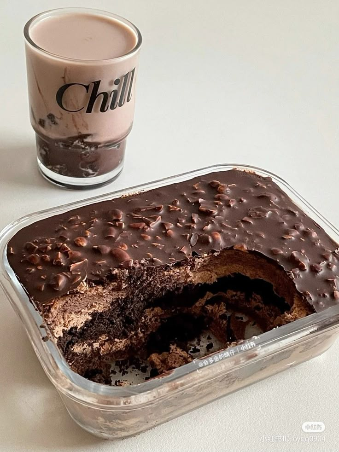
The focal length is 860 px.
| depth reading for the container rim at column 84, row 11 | 55.8 cm |
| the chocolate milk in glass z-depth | 52.7 cm |
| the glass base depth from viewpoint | 58.0 cm |
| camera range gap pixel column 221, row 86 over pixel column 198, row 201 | 20.2 cm |
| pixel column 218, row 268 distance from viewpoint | 50.8 cm |
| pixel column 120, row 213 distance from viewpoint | 50.1 cm |
